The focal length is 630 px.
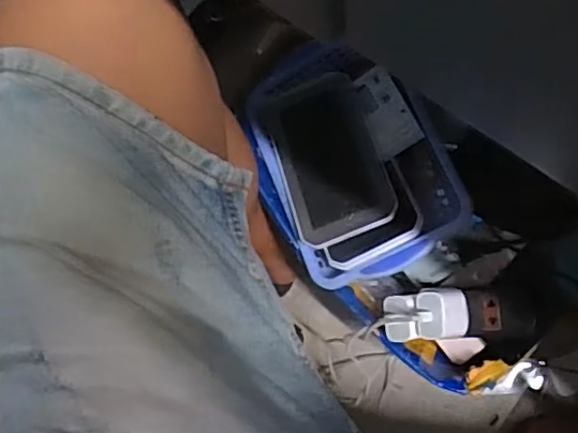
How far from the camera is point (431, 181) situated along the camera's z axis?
1.969 ft

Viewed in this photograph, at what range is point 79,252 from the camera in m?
0.33

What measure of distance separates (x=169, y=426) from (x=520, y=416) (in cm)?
60.4

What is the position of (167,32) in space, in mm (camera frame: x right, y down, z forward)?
(-69, -106, 366)

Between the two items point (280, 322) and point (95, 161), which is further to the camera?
point (280, 322)

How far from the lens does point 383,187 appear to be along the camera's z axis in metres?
0.57

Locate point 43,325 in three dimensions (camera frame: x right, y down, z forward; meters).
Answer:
(-0.125, 0.055, 0.328)

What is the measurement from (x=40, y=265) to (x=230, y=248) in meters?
0.10

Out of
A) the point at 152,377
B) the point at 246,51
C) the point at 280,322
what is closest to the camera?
the point at 152,377

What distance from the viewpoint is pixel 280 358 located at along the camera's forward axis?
35.8 cm

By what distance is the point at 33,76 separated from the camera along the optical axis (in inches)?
13.40

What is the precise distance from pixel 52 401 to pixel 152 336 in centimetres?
5.8

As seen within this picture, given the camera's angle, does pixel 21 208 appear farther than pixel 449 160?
No

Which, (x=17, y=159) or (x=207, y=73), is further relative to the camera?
(x=207, y=73)

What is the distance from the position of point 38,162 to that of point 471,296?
1.318 ft

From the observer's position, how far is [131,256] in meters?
0.34

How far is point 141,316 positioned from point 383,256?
27.9 centimetres

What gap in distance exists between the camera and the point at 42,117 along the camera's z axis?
1.104ft

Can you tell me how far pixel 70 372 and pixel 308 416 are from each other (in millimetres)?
128

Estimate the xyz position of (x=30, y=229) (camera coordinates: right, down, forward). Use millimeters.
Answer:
(-133, 7, 332)

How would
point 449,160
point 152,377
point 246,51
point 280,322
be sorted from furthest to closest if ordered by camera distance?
point 246,51, point 449,160, point 280,322, point 152,377

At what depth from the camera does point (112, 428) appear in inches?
12.62

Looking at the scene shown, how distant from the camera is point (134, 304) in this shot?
0.33 metres
